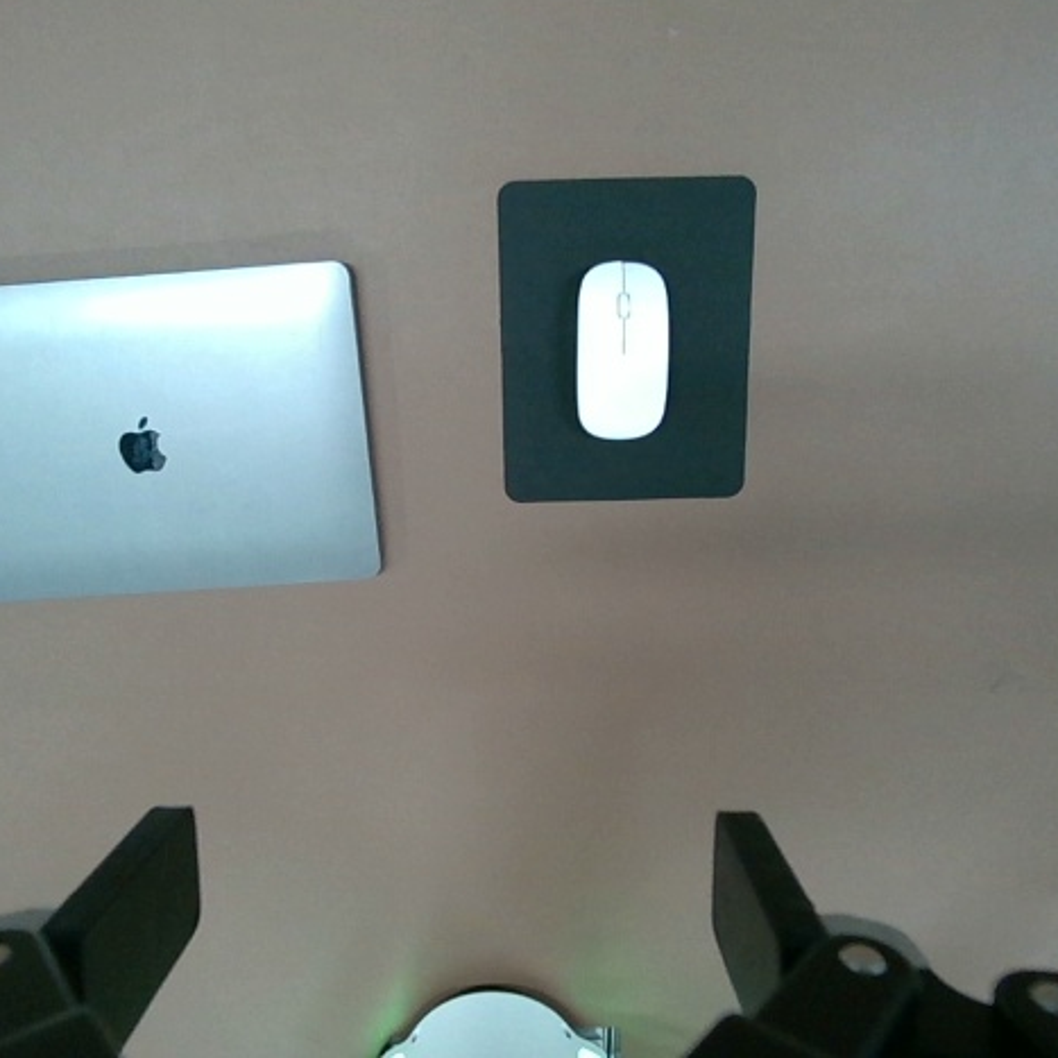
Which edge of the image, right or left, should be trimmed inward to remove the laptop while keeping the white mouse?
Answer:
left
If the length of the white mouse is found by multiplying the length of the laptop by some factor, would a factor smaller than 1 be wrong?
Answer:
no
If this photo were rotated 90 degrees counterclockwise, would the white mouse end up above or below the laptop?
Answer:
above
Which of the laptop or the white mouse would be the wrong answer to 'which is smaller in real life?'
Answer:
the laptop
